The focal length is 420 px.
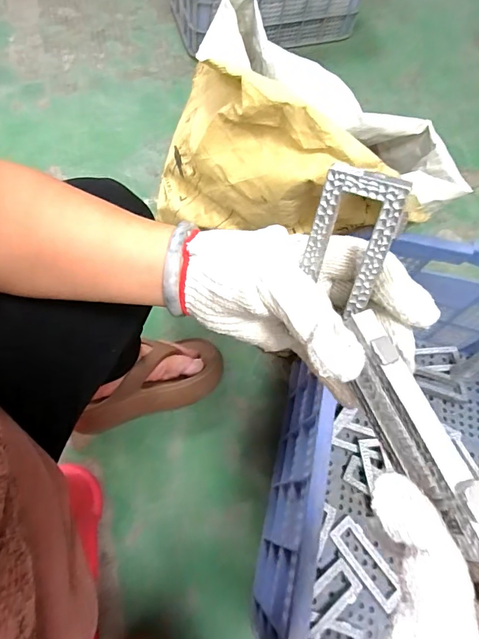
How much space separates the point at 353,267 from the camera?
0.846 ft

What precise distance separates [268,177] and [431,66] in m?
1.127

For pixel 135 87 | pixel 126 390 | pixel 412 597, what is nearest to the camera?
pixel 412 597

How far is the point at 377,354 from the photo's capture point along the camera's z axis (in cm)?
22.1

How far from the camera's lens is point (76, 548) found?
1.089 feet

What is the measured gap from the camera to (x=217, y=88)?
0.477 metres

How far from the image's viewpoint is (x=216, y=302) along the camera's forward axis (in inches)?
10.31

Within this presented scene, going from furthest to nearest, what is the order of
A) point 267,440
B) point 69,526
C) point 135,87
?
1. point 135,87
2. point 267,440
3. point 69,526

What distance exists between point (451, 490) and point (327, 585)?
0.547 meters

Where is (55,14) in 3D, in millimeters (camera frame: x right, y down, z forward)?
(-585, -966, 1142)

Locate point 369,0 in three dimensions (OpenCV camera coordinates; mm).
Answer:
(410, -1017, 1240)

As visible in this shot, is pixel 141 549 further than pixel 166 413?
No

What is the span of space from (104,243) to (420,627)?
9.57 inches

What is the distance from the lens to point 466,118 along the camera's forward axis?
1.132 meters

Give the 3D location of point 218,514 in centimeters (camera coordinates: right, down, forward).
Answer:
(-3.9, 28.5, 69.9)

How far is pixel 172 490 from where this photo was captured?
2.320 feet

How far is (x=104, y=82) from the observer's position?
1.033m

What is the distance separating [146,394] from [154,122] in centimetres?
70.7

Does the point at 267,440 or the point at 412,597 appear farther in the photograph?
the point at 267,440

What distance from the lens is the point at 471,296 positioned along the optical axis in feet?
2.256

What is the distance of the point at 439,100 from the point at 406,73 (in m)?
0.131

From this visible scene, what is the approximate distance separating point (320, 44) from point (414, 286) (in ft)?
4.093
